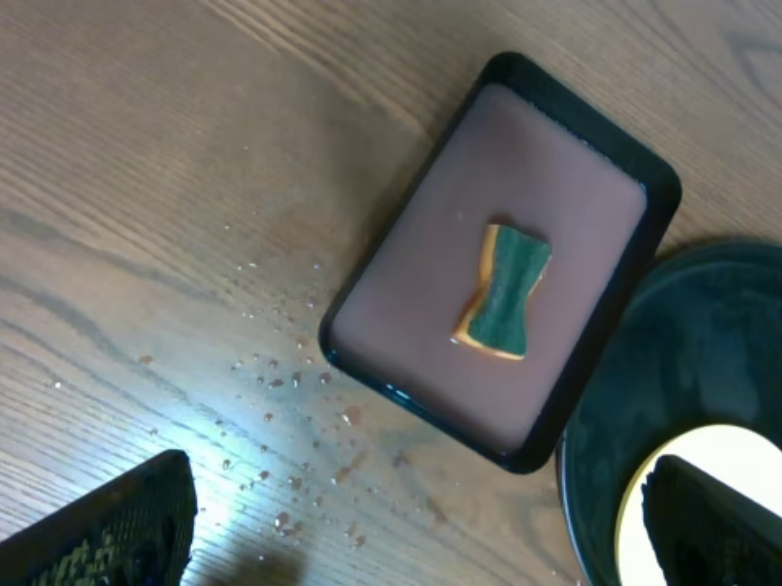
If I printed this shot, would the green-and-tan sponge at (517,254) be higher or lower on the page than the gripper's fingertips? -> higher
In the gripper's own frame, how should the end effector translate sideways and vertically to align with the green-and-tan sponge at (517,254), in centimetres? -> right by 7 and down by 8
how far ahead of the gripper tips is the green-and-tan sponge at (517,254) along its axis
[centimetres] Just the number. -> 30
